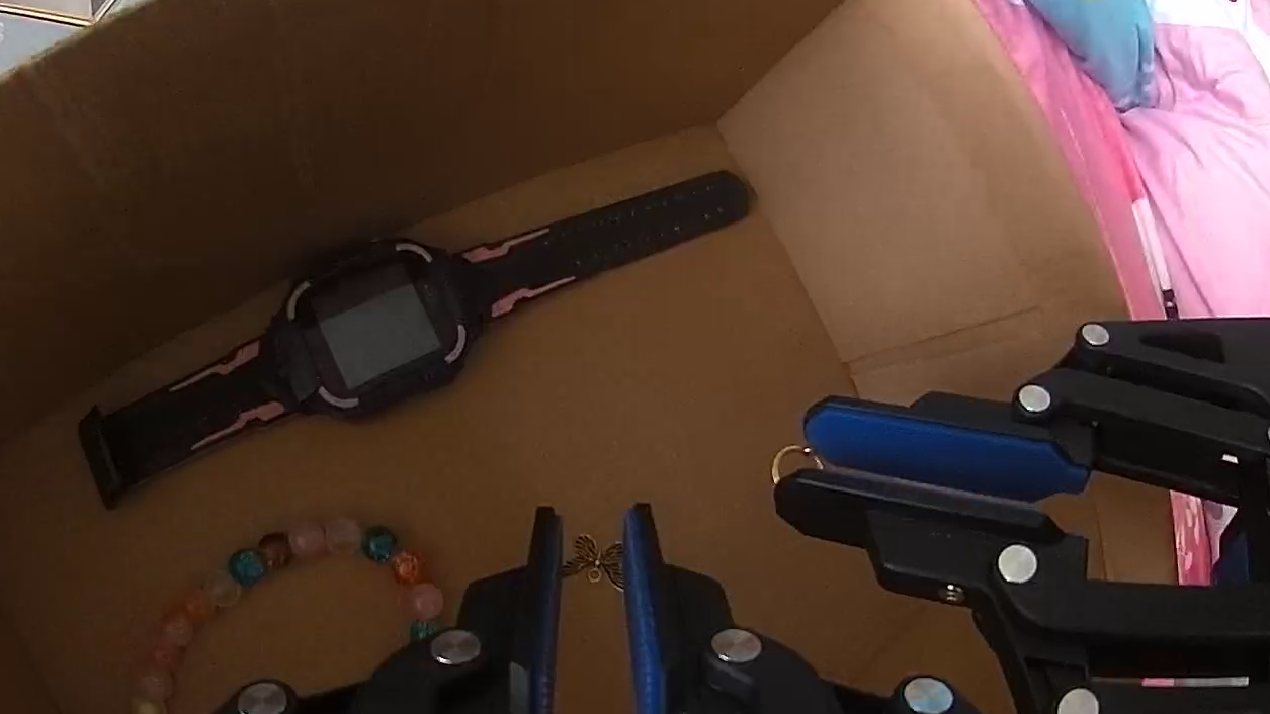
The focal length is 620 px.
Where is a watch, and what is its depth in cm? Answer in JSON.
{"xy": [382, 326], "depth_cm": 15.1}
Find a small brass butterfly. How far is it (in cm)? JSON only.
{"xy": [590, 563], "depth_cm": 17.4}
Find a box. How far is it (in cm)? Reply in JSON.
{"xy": [483, 75], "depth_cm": 11.4}
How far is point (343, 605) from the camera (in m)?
0.149
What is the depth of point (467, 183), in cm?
16.3
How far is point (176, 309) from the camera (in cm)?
12.8
